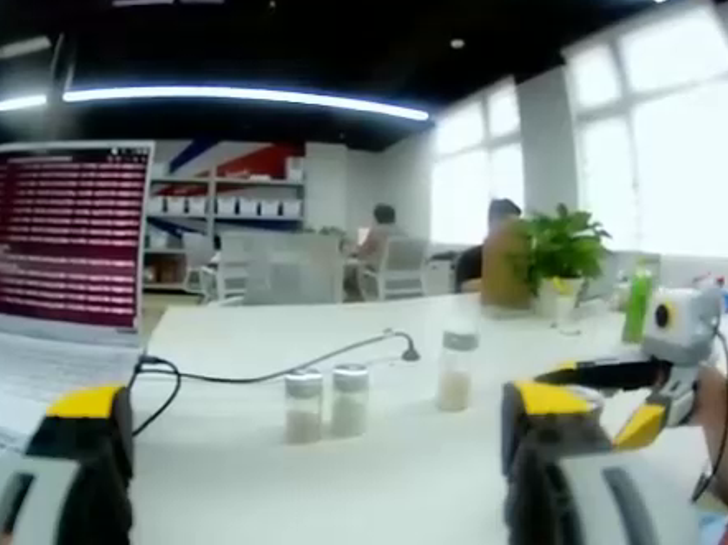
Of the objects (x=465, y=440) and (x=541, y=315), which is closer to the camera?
(x=465, y=440)

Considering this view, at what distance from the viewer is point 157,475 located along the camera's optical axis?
268 mm

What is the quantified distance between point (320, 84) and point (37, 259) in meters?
3.965

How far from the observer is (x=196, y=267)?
3015mm

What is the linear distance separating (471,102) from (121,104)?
4.562 meters

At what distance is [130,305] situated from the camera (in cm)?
31.4

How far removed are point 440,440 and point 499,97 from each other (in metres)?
3.605

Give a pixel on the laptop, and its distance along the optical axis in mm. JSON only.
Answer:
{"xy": [28, 292], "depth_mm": 256}

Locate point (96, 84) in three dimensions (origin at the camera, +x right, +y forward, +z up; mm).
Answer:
(-2953, 2563, 2062)

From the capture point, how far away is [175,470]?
0.284 m

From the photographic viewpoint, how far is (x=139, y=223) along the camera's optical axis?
326mm

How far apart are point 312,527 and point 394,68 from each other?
12.338 feet

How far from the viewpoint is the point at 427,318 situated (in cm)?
107.2

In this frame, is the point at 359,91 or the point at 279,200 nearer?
the point at 359,91

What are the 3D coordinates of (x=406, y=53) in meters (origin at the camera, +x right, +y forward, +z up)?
(0.465, 2.818, 2.067)

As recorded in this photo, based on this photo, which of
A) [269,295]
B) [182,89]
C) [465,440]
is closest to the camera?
[465,440]

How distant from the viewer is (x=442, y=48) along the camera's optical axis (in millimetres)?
2603

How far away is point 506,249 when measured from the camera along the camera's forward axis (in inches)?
45.76
